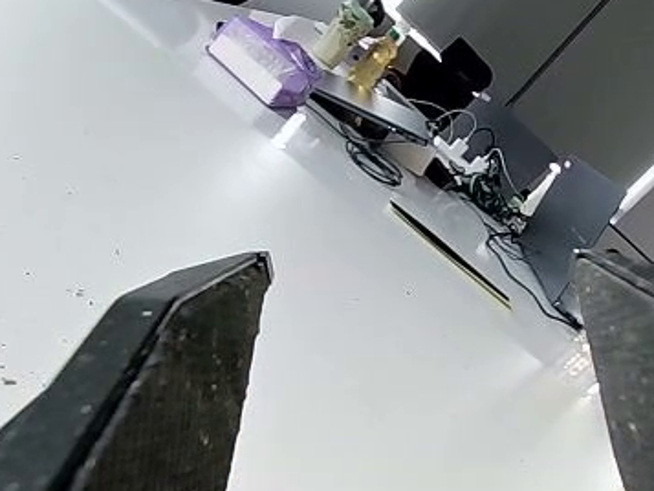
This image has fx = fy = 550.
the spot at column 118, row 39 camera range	48.3 cm
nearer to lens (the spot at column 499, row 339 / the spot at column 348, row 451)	the spot at column 348, row 451
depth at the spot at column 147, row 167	35.3 cm
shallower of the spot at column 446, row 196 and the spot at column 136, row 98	the spot at column 136, row 98
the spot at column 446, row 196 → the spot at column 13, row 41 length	80.5 cm
